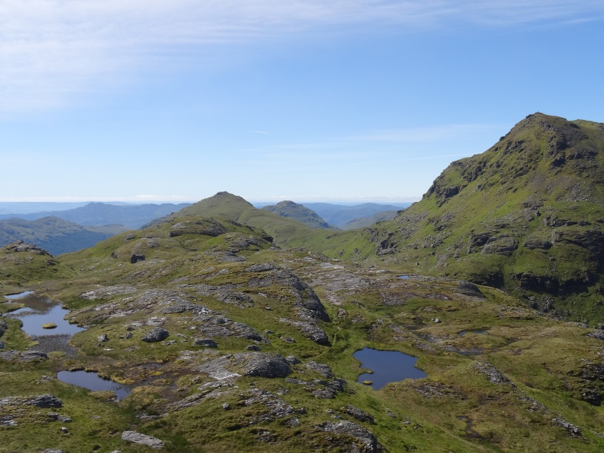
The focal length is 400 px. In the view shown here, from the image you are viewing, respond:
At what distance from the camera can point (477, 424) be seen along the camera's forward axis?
67473 millimetres

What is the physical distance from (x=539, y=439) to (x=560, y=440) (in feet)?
11.7

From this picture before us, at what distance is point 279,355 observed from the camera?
239 feet

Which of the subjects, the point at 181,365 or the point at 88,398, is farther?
the point at 181,365

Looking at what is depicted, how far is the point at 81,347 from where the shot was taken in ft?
280

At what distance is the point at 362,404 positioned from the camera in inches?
2513

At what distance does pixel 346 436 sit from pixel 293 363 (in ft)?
78.0

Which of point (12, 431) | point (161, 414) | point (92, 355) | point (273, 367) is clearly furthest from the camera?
point (92, 355)

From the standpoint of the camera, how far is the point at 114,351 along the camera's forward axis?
81137 millimetres

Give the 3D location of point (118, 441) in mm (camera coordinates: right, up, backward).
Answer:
(-20919, -25359, -48869)

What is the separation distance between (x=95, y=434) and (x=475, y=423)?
59.4 meters

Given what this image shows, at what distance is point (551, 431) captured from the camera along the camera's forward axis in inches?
2502

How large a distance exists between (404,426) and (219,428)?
91.4 feet

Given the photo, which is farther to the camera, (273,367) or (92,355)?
(92,355)

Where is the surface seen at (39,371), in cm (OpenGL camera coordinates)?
(-4213, -2408, -7009)

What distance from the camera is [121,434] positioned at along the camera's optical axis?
51.1 meters

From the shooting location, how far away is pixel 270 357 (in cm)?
7012

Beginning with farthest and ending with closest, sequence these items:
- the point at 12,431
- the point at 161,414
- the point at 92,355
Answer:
the point at 92,355 → the point at 161,414 → the point at 12,431

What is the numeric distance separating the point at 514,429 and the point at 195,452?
5281 centimetres

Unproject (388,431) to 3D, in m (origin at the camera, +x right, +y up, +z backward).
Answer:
(12.98, -30.24, -56.50)

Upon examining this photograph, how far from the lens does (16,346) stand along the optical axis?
83843 millimetres

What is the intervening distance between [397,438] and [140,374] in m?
43.5

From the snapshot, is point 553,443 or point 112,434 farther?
point 553,443
